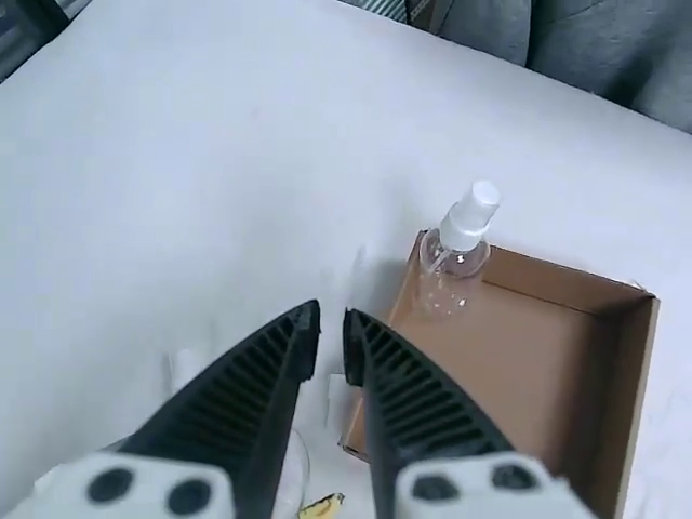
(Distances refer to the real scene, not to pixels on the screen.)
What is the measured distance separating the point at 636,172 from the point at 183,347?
387 millimetres

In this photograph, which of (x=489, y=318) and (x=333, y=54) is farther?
(x=333, y=54)

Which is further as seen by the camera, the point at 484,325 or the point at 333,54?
the point at 333,54

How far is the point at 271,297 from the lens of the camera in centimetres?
39.5

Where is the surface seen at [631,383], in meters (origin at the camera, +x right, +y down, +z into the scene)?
(0.174, 0.078, 0.294)

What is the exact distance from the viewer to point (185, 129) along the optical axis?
0.48 meters

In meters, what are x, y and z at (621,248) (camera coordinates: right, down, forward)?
(0.211, -0.003, 0.371)

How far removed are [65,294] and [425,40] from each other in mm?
408

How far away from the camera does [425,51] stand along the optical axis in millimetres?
481

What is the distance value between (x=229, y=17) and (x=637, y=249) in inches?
18.18

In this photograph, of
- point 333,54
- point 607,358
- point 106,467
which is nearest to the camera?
point 106,467

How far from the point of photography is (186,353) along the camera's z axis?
385mm

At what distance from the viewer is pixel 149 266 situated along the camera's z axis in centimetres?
42.5

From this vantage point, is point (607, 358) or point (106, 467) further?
point (607, 358)

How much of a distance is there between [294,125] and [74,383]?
289mm

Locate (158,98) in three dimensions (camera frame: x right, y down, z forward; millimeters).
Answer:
(-186, -158, 507)

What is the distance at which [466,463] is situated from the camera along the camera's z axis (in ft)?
0.26

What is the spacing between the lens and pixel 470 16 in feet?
1.58

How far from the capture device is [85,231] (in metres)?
0.45

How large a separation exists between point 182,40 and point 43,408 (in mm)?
390

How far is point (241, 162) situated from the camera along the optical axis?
0.46 m

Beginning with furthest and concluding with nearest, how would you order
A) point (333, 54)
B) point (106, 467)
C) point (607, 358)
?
point (333, 54) → point (607, 358) → point (106, 467)

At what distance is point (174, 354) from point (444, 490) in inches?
13.62
